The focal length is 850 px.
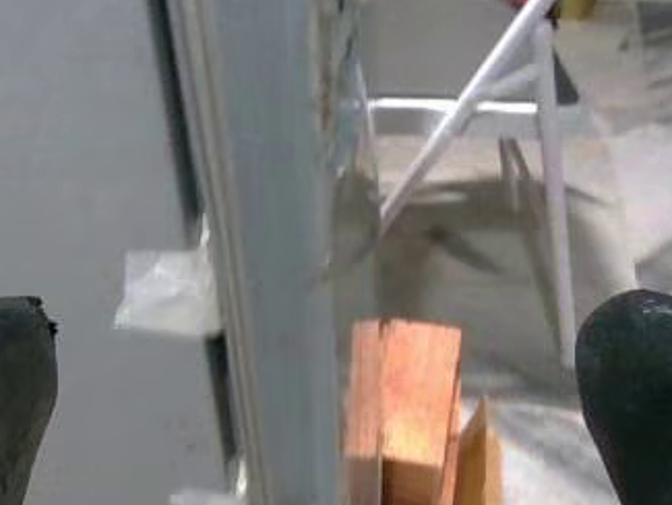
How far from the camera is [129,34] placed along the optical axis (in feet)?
0.676

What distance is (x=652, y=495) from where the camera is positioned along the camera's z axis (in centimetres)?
8.8

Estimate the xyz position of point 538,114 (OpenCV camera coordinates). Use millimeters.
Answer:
(220, -150, 955)

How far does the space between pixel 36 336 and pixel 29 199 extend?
15.9 cm

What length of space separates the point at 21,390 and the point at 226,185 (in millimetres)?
155

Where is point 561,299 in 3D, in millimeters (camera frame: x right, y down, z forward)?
(287, 61, 1109)

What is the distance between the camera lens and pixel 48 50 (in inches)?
8.21

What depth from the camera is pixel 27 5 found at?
0.658 feet

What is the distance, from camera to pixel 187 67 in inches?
8.38

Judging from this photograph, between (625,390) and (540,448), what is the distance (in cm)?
102.7

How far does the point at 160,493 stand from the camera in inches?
12.81

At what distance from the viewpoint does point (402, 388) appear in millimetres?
877

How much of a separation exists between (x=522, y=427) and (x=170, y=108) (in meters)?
0.958

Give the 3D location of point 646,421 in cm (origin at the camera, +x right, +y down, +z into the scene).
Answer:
(3.2, 1.7, 8.9)

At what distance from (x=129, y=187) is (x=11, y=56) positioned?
1.87 inches

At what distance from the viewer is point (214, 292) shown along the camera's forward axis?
26.3cm

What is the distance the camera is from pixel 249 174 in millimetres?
239
